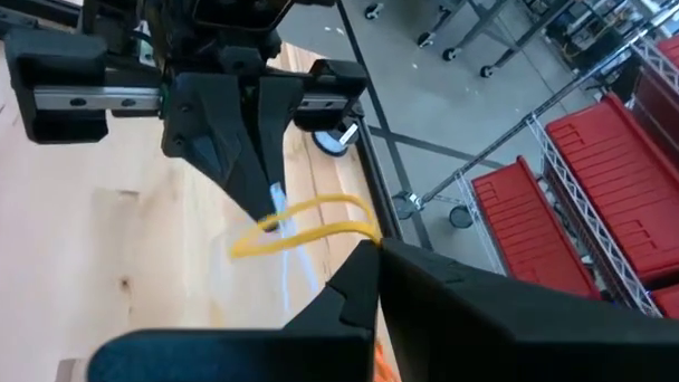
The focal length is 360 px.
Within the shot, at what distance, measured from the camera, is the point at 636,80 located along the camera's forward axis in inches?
42.80

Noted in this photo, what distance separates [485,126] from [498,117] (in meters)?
0.355

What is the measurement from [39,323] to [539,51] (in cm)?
564.1

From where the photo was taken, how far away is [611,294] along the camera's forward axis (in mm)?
1038

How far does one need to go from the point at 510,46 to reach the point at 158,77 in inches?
151.11

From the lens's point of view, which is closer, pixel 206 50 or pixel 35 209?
pixel 206 50

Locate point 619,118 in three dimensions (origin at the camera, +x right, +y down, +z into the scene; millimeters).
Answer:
(845, -218, 1080)

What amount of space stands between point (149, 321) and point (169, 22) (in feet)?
0.814

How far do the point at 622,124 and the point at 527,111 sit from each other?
2837 millimetres

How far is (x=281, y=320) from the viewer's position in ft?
1.236

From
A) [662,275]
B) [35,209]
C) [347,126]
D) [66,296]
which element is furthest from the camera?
[662,275]

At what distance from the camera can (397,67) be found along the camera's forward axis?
103.18 inches

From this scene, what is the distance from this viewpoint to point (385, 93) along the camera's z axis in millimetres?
2313

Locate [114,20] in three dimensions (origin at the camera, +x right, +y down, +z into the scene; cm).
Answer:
(-24.8, -18.8, 39.5)

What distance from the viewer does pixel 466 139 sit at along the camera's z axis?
257.7 centimetres

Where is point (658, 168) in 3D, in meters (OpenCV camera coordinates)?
(0.872, -0.063, 0.978)

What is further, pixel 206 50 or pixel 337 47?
pixel 337 47

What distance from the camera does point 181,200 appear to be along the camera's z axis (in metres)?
0.389

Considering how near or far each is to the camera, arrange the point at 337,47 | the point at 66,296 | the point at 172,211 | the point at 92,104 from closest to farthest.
the point at 92,104
the point at 66,296
the point at 172,211
the point at 337,47

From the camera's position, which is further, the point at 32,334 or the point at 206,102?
the point at 32,334

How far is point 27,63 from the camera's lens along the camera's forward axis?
0.139m

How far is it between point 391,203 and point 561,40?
5430 mm

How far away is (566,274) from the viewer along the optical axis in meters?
1.120
